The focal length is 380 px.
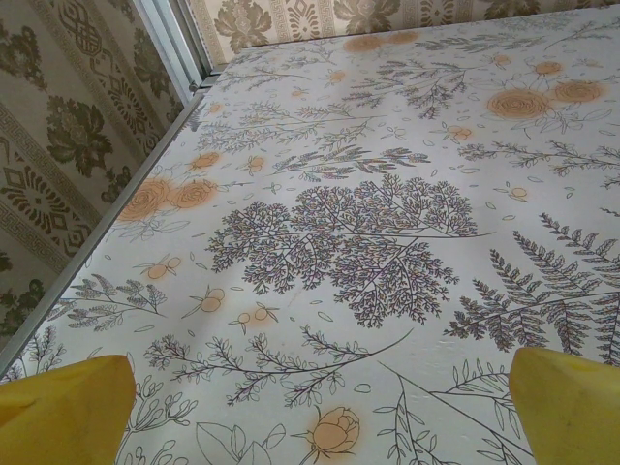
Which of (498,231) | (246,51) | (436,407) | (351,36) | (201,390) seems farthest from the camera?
(246,51)

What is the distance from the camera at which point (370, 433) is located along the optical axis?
0.15 metres

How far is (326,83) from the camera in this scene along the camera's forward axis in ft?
1.13

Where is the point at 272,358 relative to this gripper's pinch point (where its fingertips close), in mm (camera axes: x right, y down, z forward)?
(-21, 24, 82)

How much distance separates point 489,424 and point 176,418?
0.13m

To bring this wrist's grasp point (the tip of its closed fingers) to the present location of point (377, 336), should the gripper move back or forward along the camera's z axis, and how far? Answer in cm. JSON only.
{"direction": "forward", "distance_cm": 7.9}

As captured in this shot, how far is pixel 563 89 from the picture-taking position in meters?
0.27

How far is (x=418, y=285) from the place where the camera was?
18.7cm

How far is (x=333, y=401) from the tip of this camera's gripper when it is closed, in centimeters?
7.4

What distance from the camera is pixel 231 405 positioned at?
16.5 centimetres

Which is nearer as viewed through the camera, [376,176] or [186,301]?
[186,301]

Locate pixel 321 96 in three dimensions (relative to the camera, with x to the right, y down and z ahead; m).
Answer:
(0.007, -0.120, 0.332)

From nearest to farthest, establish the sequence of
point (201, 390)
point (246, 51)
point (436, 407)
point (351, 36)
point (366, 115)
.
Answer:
1. point (436, 407)
2. point (201, 390)
3. point (366, 115)
4. point (351, 36)
5. point (246, 51)

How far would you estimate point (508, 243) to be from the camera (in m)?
0.19

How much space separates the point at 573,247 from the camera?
18.4cm

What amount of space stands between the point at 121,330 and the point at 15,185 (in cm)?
17.1

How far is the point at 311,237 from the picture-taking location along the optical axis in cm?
22.1

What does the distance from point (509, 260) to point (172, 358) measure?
0.17 m

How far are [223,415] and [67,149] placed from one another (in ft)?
0.93

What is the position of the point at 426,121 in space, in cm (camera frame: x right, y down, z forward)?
(8.3, -8.2, 27.7)

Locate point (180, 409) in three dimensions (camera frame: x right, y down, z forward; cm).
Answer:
(-5.9, 7.9, 16.8)

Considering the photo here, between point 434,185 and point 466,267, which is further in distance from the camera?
point 434,185

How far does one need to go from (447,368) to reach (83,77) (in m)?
0.38

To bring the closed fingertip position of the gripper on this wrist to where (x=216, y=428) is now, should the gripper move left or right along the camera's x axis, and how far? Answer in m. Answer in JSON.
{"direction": "left", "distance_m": 0.043}

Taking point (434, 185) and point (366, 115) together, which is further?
point (366, 115)

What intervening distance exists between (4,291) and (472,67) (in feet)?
1.34

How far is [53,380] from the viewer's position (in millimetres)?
78
